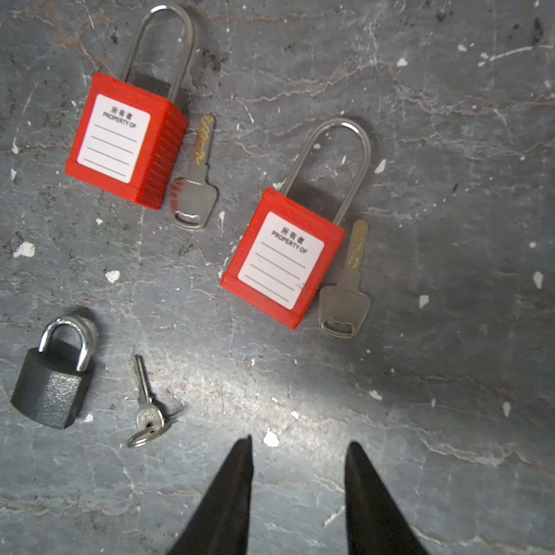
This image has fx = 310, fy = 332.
Question: Suppose a pointer is wrongly resting on the black padlock at pixel column 54, row 379 instead of the flat key at pixel column 195, row 188. To fix it, should it slide left or right in the picture?
Answer: right

Question: If a reach ended at the flat key at pixel column 195, row 188 instead of the black padlock at pixel column 54, row 379, which way must the arm go to fix it, right or left?
Answer: left

Question: In a 1x2 grid whose cells are indexed by decreasing x, which cell contains the red padlock at pixel column 128, row 144, column 1 or column 0?
Answer: column 1

Question: To measure how far the small key at pixel column 145, row 408 is from the gripper, holding the tape's zero end at the small key at pixel column 145, row 408, which way would the tape run as seen from the camera, right or left?
Answer: right

